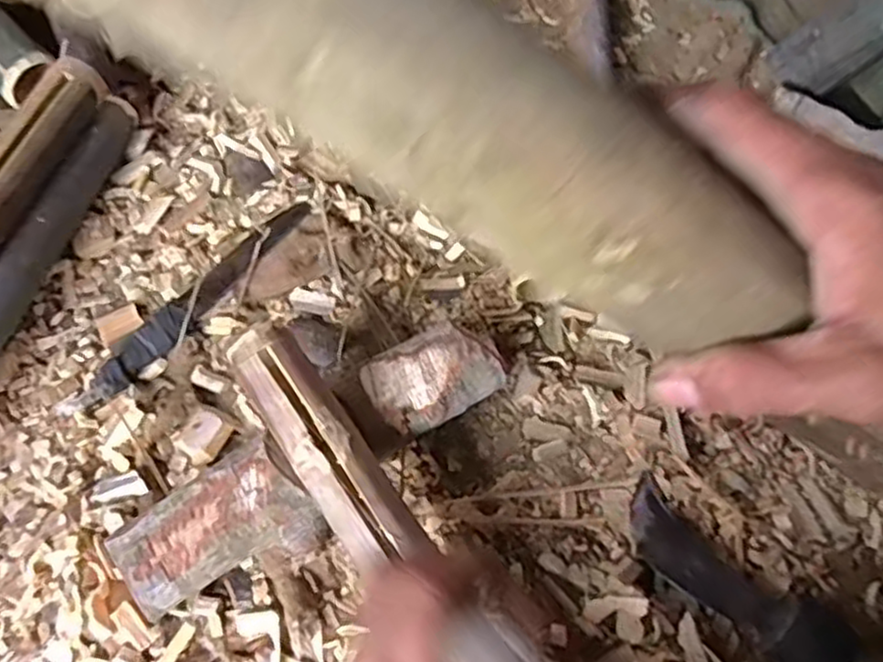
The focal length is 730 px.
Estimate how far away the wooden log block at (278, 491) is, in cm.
58.1
